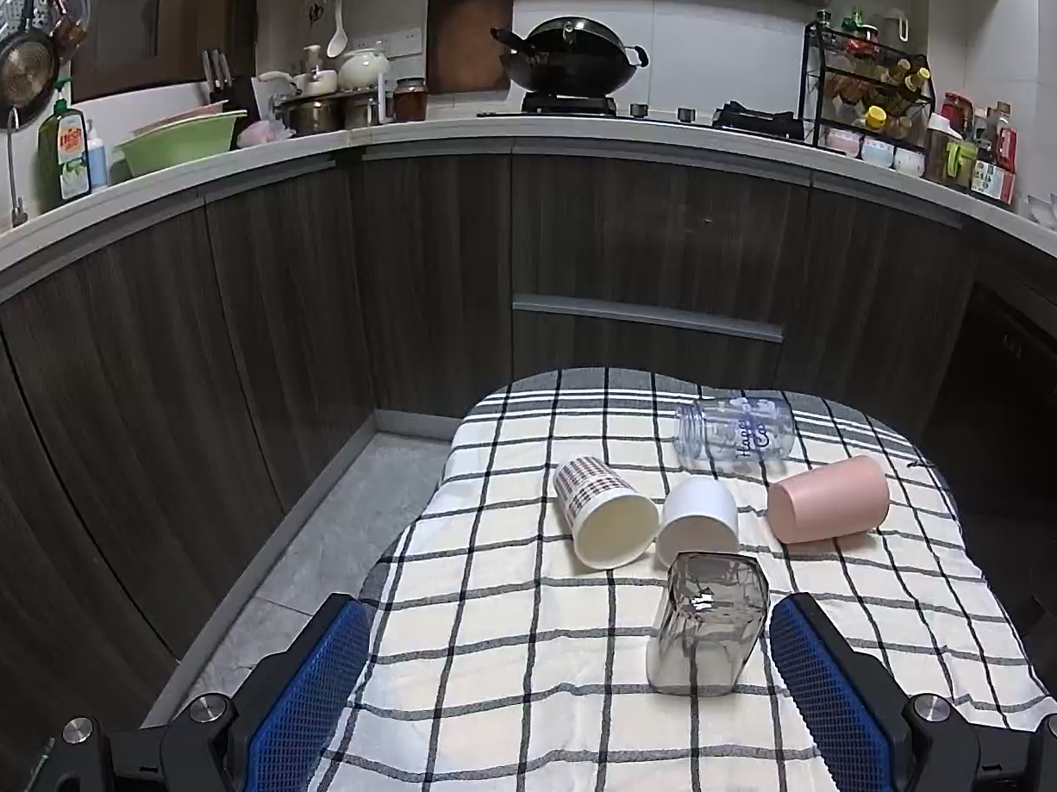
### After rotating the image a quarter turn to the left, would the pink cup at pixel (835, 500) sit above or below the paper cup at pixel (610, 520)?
above

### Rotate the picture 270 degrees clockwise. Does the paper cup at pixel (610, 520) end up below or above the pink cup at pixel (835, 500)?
below

